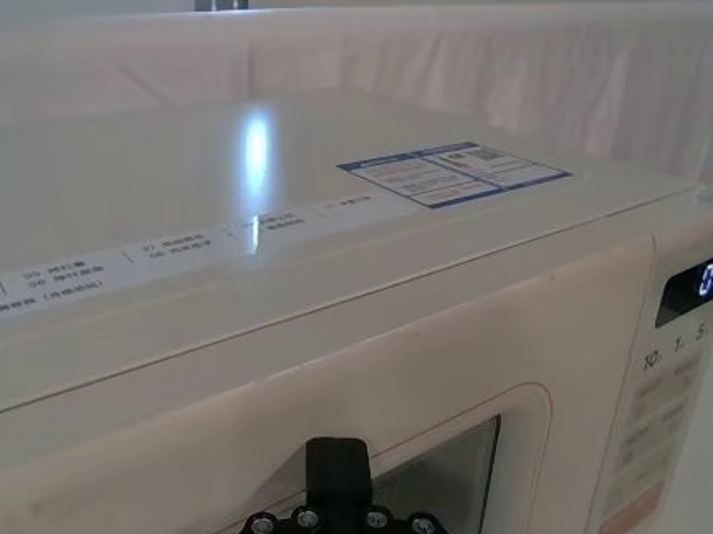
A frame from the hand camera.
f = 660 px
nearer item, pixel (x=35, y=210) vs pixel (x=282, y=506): Pixel (x=282, y=506)
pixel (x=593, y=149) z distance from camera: 832 millimetres
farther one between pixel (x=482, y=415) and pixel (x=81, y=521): Pixel (x=482, y=415)
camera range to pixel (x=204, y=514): 169 millimetres
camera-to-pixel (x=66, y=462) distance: 138 millimetres
